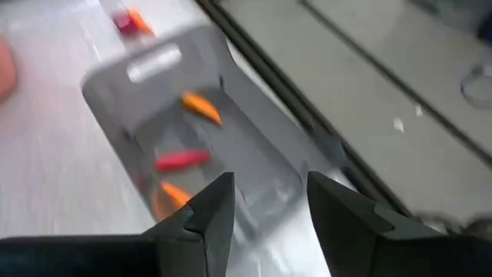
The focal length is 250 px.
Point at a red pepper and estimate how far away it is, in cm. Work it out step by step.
Location: (177, 161)
Edges: (155, 163), (209, 157)
Apparent span = √((209 - 155)² + (163 - 157)²) = 54 px
Physical span ≈ 5.6 cm
Distance from the camera = focal length × physical span / apparent span = 250 × 5.6 / 54 = 25.9 cm
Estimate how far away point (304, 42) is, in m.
1.444
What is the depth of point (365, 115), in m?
1.199
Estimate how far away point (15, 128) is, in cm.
27.5
